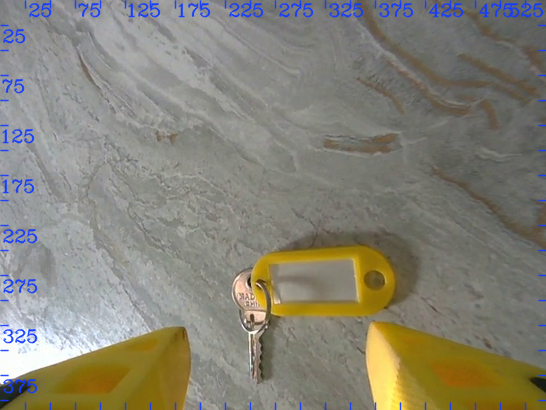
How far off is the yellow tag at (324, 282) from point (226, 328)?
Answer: approximately 4.6 cm
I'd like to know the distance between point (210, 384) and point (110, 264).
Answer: approximately 7.1 cm
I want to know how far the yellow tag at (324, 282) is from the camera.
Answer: approximately 11.7 cm
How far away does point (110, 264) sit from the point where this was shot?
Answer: approximately 16.5 cm
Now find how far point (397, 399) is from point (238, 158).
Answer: approximately 9.1 cm
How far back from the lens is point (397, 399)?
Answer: approximately 7.3 cm
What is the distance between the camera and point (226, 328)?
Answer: approximately 13.7 cm
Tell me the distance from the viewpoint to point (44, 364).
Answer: approximately 19.1 cm
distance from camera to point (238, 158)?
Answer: approximately 13.3 cm
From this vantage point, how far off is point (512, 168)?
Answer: approximately 9.5 cm
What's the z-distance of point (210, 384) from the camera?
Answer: approximately 14.1 cm
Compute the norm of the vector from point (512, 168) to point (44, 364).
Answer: approximately 23.1 cm
